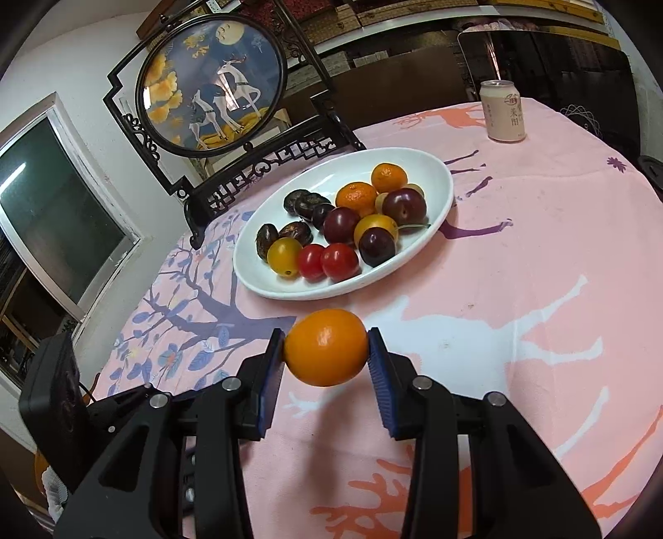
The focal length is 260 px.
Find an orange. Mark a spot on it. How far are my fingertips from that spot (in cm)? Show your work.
Where the fingertips would meet: pixel (330, 341), depth ≈ 12.9 cm
Orange: pixel (325, 348), depth ≈ 10.1 cm
Forward = object depth - fingertip depth = 10.1 - 12.9 = -2.8 cm
Right of the fingertips ≈ -0.2 cm
Down from the fingertips ≈ -0.5 cm
Total distance = √(forward² + right² + down²) = √((-2.8)² + (-0.2)² + (-0.5)²) = 2.9 cm
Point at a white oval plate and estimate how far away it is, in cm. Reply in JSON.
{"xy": [424, 169], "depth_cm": 26.0}
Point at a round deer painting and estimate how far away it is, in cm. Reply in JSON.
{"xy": [210, 86], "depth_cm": 34.8}
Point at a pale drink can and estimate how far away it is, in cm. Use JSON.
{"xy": [500, 98], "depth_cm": 22.4}
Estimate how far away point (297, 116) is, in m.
1.053
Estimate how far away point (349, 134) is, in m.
0.417
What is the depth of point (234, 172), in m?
0.468
